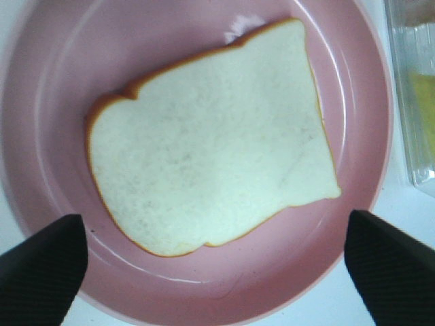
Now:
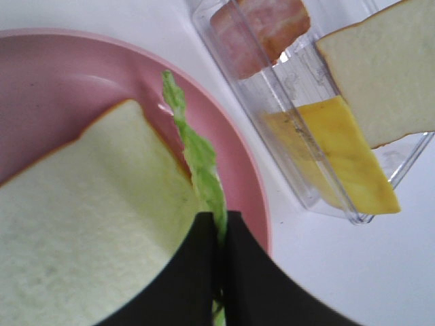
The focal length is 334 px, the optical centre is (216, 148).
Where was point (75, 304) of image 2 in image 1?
[196, 190]
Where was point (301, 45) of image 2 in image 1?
out of view
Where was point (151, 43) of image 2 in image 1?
out of view
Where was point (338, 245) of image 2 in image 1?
[427, 230]
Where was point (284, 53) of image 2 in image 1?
out of view
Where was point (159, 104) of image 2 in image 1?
[318, 32]
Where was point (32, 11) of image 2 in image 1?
out of view
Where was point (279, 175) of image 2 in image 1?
[400, 142]
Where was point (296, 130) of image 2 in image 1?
out of view
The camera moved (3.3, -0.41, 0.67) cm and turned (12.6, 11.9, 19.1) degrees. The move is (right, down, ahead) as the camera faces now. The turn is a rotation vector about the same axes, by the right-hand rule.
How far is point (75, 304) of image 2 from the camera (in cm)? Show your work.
Same point in image 1: (196, 190)
Lens distortion: small
Corrected for the turn = (196, 190) rotated by (-12.6, -11.9, -19.1) degrees = (152, 286)
Parallax in x = 152 − 75 = 77 px
Pixels from centre = 152 − 216 = -64 px
Depth = (focal length × move right − pixels from centre × move ahead) / parallax = (334 × 3.3 − (-64) × 0.67) / 77 = (1102.2 − (-42.88)) / 77 = 1145.08 / 77 = 14.9 cm
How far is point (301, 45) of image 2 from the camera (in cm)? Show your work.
Same point in image 1: out of view, so can't triangulate
Estimated depth ≈ 28.8 cm
